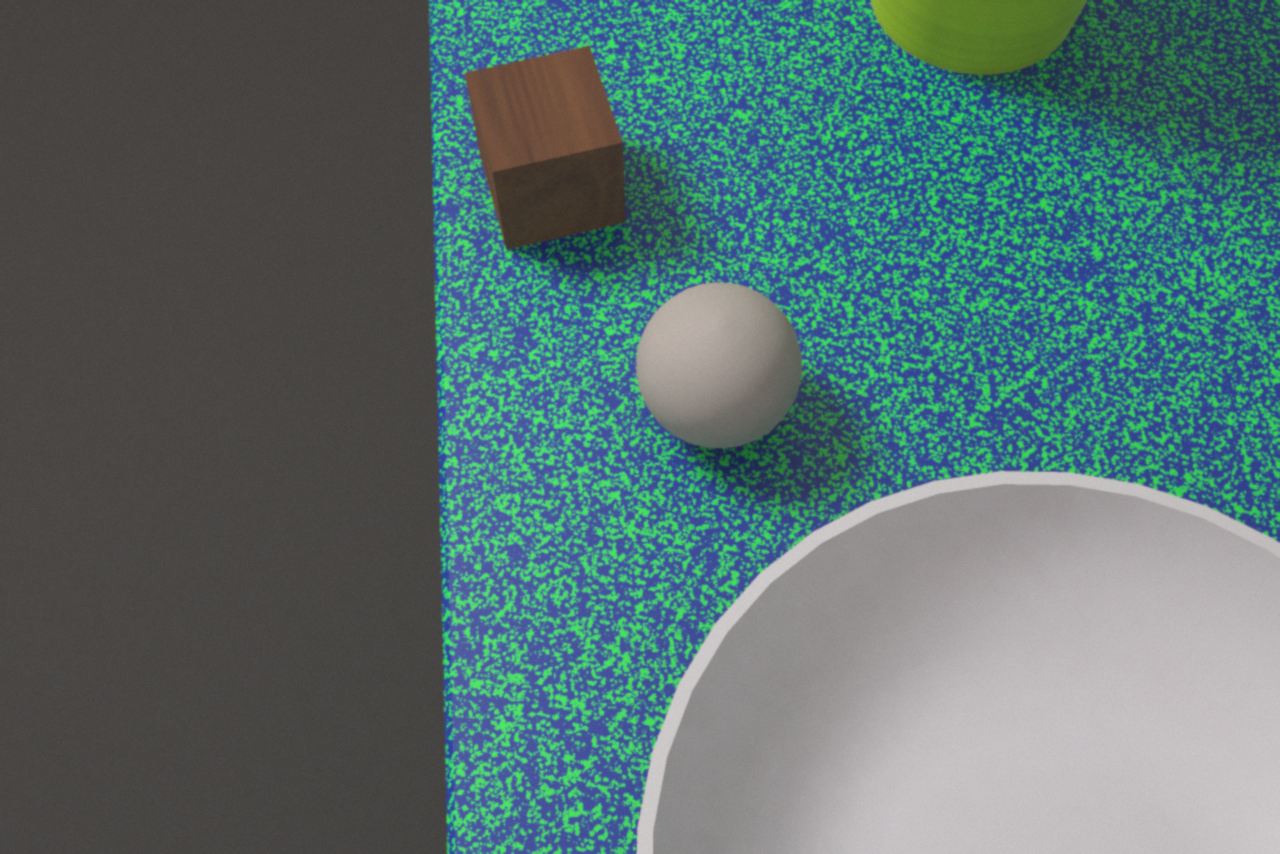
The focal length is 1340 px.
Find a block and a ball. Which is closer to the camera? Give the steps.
Block: pixel (548, 146), depth ≈ 33.7 cm
Ball: pixel (719, 365), depth ≈ 30.3 cm
Comparison: 30.3 < 33.7
Closer to the camera: ball
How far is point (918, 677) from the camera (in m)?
0.300
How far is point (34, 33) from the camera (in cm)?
129.8
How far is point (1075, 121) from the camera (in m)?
0.382
